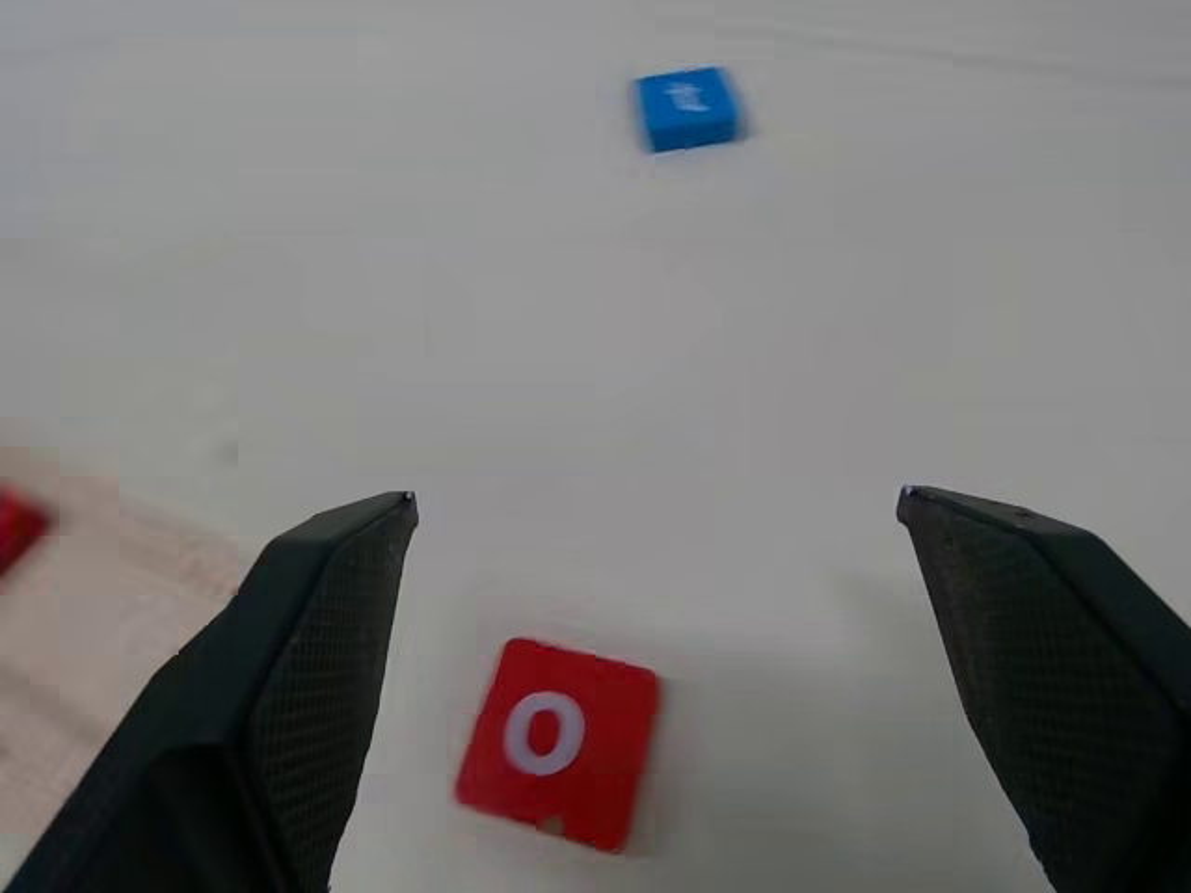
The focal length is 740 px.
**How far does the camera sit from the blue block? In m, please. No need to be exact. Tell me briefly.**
Roughly 0.23 m.

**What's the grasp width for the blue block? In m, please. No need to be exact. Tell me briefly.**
Around 0.03 m, I'd say.

